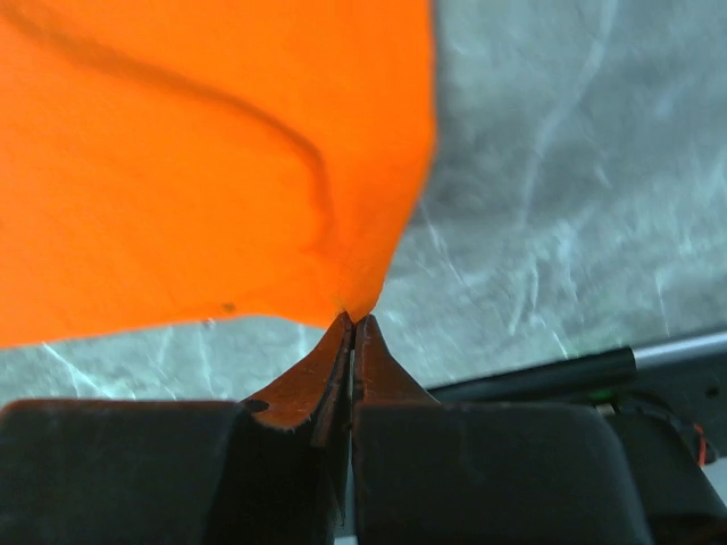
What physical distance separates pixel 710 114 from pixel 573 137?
0.047 metres

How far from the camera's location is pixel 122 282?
0.204 m

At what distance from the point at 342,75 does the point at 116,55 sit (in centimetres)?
7.8

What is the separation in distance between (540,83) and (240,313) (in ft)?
0.521

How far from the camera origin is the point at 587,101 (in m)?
0.157

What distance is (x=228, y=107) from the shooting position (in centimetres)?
16.1

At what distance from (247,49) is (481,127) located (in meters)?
0.086

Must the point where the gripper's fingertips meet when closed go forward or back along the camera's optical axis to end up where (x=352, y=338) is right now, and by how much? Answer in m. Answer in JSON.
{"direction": "back", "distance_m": 0.030}

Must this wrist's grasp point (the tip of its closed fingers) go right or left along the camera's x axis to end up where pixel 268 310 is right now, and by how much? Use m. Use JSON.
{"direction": "left", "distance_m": 0.043}

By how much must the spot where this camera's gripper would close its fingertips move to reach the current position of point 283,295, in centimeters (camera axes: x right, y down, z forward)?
(-3.5, -0.7, 5.5)

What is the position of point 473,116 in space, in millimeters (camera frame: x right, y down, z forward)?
(36, -55, 161)

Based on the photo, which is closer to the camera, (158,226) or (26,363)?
(158,226)

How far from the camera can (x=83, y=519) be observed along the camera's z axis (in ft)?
0.095

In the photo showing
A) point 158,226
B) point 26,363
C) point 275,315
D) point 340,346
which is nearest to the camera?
point 340,346

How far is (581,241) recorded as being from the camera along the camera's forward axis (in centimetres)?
18.5

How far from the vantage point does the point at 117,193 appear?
0.592 feet

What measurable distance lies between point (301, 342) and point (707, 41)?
0.197 metres

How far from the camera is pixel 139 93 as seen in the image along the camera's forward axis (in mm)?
159

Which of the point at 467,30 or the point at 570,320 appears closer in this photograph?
the point at 467,30

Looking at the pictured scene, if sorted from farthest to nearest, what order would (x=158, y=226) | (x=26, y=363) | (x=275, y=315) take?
(x=26, y=363) → (x=275, y=315) → (x=158, y=226)

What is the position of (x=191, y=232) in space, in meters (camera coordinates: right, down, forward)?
(-0.077, -0.016, 0.189)

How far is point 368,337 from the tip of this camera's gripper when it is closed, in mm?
31

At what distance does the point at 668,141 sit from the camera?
163 mm

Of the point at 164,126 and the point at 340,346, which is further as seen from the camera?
the point at 164,126

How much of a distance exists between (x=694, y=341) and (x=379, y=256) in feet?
0.511

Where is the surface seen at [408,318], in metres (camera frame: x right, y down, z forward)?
(0.017, 0.023, 0.209)

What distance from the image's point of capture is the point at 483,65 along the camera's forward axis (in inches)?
5.98
